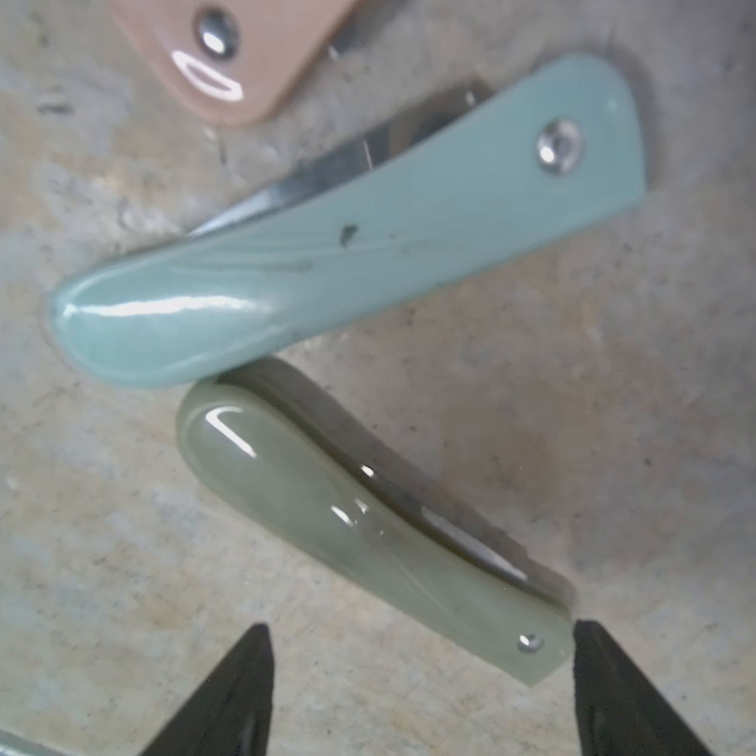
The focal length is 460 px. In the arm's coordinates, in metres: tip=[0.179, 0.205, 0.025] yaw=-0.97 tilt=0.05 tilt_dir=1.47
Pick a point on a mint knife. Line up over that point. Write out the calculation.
Mint knife: pixel (348, 265)
Going straight down, the gripper lands at: (432, 601)
Error right in the image ≈ -0.014 m
Error up in the image ≈ 0.069 m
Image right, in the arm's axes = (cos(yaw), sin(yaw)) = (cos(-0.97), sin(-0.97)) = (0.565, -0.825)
Image up, in the arm's axes = (-sin(yaw), cos(yaw)) = (0.825, 0.565)
Move = error right × image right + error up × image up = -0.014 × (0.565, -0.825) + 0.069 × (0.825, 0.565) = (0.049, 0.051) m
Goal = tip + move = (0.179, 0.205) + (0.049, 0.051) = (0.228, 0.256) m
Length of the move = √(0.049² + 0.051²) = 0.071 m
Lined up before the move (within 0.02 m)? 0.071 ≥ 0.02, so no
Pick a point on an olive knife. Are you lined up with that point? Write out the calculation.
Olive knife: pixel (369, 536)
Going straight down, the gripper lands at: (432, 601)
Error right in the image ≈ -0.013 m
Error up in the image ≈ 0.018 m
Image right, in the arm's axes = (cos(yaw), sin(yaw)) = (cos(-0.97), sin(-0.97)) = (0.565, -0.825)
Image up, in the arm's axes = (-sin(yaw), cos(yaw)) = (0.825, 0.565)
Move = error right × image right + error up × image up = -0.013 × (0.565, -0.825) + 0.018 × (0.825, 0.565) = (0.008, 0.021) m
Goal = tip + move = (0.179, 0.205) + (0.008, 0.021) = (0.187, 0.226) m
Length of the move = √(0.008² + 0.021²) = 0.022 m
Lined up (within 0.02 m)? 0.022 ≥ 0.02, so no
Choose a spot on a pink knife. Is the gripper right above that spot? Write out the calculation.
Pink knife: pixel (246, 13)
Going straight down, the gripper lands at: (432, 601)
Error right in the image ≈ -0.025 m
Error up in the image ≈ 0.100 m
Image right, in the arm's axes = (cos(yaw), sin(yaw)) = (cos(-0.97), sin(-0.97)) = (0.565, -0.825)
Image up, in the arm's axes = (-sin(yaw), cos(yaw)) = (0.825, 0.565)
Move = error right × image right + error up × image up = -0.025 × (0.565, -0.825) + 0.100 × (0.825, 0.565) = (0.068, 0.077) m
Goal = tip + move = (0.179, 0.205) + (0.068, 0.077) = (0.247, 0.282) m
Length of the move = √(0.068² + 0.077²) = 0.103 m
Lined up (within 0.02 m)? 0.103 ≥ 0.02, so no
